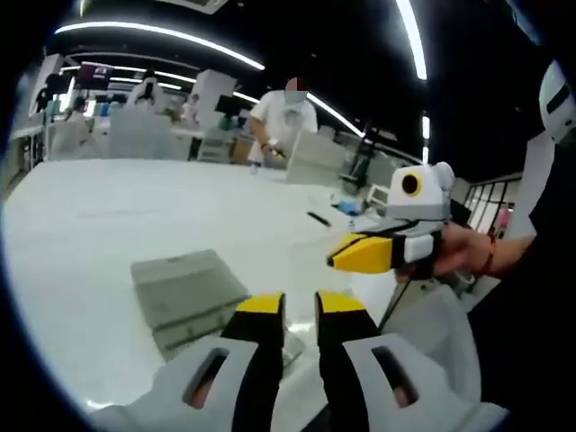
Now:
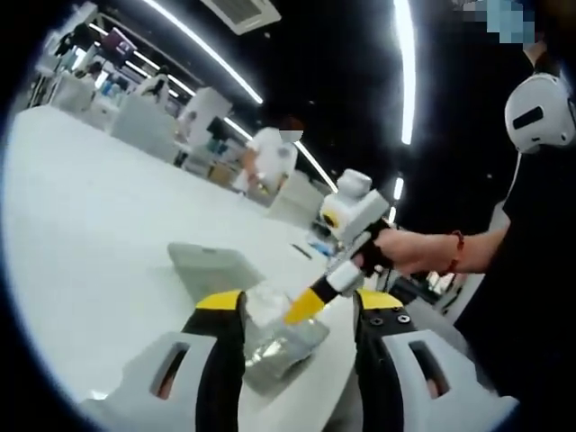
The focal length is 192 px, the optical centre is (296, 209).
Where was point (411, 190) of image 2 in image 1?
[438, 126]
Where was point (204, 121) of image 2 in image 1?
[211, 102]
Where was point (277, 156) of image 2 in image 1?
[285, 119]
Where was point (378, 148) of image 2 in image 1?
[396, 89]
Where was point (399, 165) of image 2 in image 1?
[421, 104]
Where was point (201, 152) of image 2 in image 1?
[215, 133]
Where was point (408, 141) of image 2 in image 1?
[424, 76]
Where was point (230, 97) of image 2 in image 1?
[233, 72]
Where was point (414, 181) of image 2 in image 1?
[439, 117]
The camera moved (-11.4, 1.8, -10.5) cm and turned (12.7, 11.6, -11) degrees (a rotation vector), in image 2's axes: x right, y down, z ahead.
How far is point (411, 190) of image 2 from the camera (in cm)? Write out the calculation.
Same point in image 1: (438, 126)
Lens distortion: too large to triangulate
Depth ≈ 402.5 cm
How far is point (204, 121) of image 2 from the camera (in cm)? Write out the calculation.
Same point in image 1: (211, 102)
Lens distortion: too large to triangulate
Depth ≈ 402.5 cm
